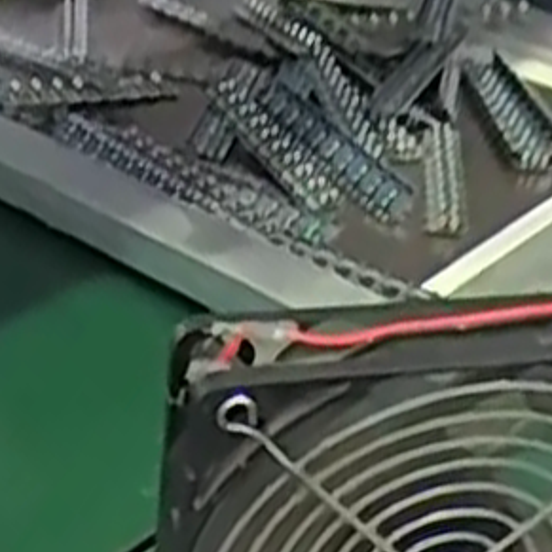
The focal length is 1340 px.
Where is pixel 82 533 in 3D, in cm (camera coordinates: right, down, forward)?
(-5.7, 7.7, 39.4)

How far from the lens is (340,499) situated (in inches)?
11.18

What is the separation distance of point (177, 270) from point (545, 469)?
25.2 centimetres

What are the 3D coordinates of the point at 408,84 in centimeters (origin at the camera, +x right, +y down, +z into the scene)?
(6.6, -9.6, 67.7)

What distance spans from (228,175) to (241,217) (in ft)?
0.13

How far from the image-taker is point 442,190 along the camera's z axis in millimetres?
606

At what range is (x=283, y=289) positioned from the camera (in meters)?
0.50

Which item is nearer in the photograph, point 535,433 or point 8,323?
point 535,433

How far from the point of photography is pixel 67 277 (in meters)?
0.54

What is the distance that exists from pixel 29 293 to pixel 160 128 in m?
0.15

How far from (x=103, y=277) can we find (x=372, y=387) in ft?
0.91

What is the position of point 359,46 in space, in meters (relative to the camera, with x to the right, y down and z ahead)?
(0.044, -0.122, 0.719)

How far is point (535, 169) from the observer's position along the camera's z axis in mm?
646

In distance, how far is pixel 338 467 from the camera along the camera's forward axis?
0.28 metres

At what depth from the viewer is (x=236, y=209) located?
1.844 feet

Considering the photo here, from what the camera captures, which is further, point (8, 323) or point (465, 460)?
point (8, 323)

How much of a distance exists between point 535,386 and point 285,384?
5.3cm

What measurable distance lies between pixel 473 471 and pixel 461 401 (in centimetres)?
2.1

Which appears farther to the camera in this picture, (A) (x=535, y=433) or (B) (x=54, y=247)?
(B) (x=54, y=247)

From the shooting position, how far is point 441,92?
68.5 centimetres

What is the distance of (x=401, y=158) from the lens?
0.64 m
